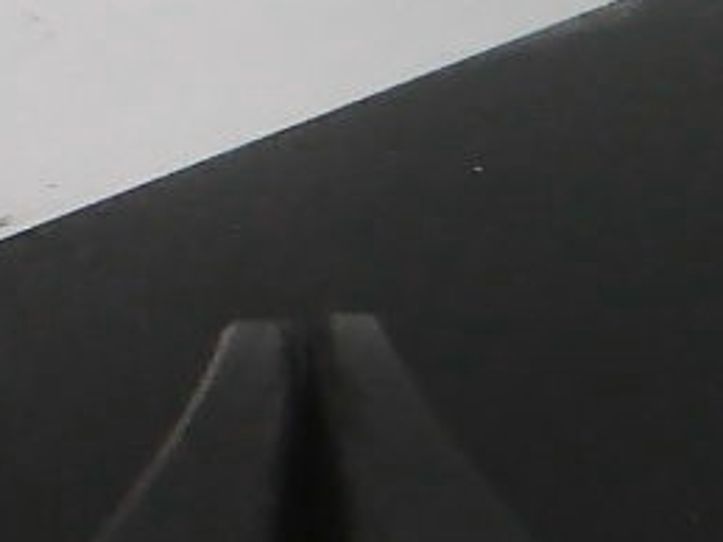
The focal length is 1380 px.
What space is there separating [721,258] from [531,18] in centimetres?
32.5

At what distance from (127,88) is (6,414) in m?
0.225

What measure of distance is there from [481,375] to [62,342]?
0.639ft

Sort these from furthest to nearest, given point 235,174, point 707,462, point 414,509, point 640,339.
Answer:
point 235,174 → point 640,339 → point 707,462 → point 414,509

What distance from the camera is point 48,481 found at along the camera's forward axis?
0.551 metres

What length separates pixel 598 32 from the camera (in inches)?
36.10

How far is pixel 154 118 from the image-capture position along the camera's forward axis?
767 millimetres

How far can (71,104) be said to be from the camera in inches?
28.74

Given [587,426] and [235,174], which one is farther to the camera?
[235,174]

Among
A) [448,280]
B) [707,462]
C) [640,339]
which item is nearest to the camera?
[707,462]

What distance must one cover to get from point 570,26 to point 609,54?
0.062 meters

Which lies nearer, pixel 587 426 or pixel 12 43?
pixel 587 426

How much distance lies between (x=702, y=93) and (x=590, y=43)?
10.6 cm

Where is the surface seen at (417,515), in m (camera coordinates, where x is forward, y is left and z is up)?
(0.086, -0.003, -0.015)

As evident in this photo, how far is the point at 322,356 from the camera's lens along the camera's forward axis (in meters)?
0.108

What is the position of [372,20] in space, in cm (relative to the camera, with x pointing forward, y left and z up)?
(84.0, -0.7, 15.5)

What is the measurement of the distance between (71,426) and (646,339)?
24.6cm

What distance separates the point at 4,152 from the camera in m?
0.715

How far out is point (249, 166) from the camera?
78.0 cm

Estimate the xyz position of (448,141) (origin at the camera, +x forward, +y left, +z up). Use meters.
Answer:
(0.787, -0.050, 0.074)

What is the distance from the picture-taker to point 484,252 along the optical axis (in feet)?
2.215

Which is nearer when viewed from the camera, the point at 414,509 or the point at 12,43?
the point at 414,509

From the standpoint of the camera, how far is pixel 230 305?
65.1 cm
